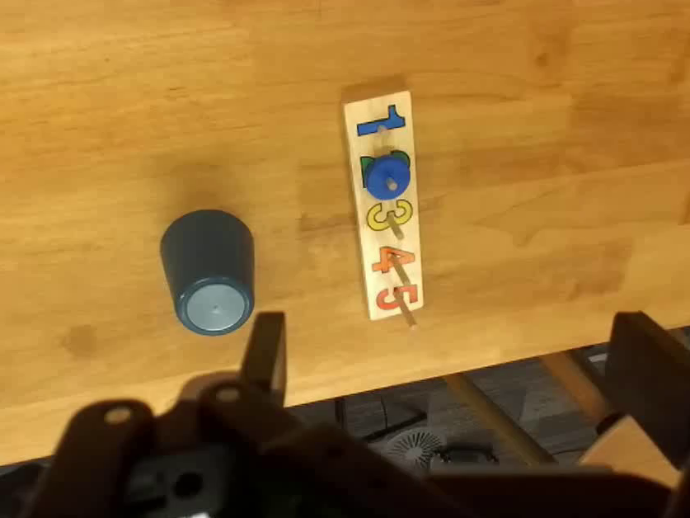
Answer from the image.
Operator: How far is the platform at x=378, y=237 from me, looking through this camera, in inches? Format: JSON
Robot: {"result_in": 21.0}
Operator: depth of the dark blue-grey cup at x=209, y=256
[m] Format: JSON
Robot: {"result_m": 0.451}
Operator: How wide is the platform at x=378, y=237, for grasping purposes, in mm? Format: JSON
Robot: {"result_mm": 54}
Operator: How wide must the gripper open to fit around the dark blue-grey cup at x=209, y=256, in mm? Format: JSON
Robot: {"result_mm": 68}
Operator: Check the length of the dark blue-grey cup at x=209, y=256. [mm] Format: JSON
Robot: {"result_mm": 103}
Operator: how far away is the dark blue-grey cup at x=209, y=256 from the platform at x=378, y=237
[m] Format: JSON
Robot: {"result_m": 0.155}
